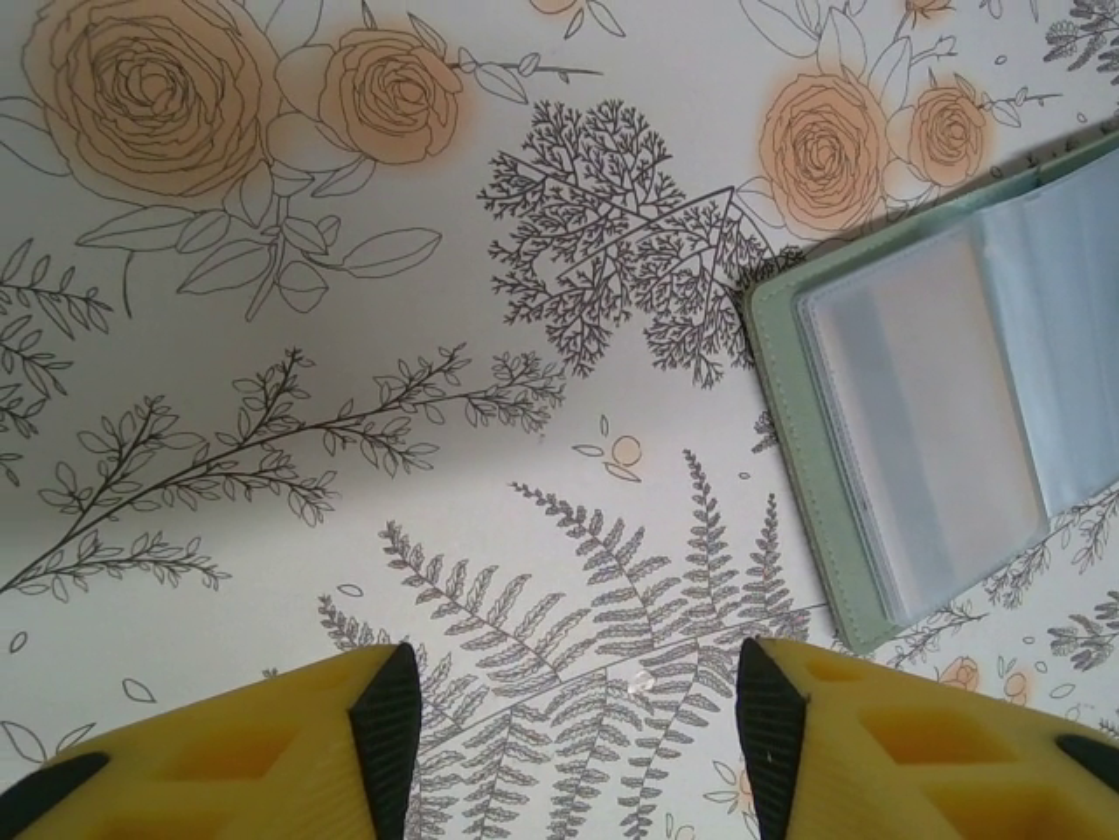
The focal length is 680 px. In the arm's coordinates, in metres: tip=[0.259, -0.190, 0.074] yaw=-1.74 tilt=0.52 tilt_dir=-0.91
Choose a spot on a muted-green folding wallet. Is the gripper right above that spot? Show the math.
Muted-green folding wallet: at (938, 357)
Going straight down, the gripper lands at: (477, 557)
Gap right in the image ≈ 0.121 m
Gap up in the image ≈ 0.043 m
Image right, in the arm's axes = (cos(yaw), sin(yaw)) = (cos(-1.74), sin(-1.74)) = (-0.168, -0.986)
Image up, in the arm's axes = (-sin(yaw), cos(yaw)) = (0.986, -0.168)
Move = gap right · image right + gap up · image up = 0.121 · (-0.168, -0.986) + 0.043 · (0.986, -0.168) = (0.022, -0.127) m
Target = tip + move = (0.259, -0.190) + (0.022, -0.127) = (0.281, -0.317) m
Distance to move = √(0.022² + (-0.127)²) = 0.129 m
Lined up (within 0.02 m)? 0.129 ≥ 0.02, so no
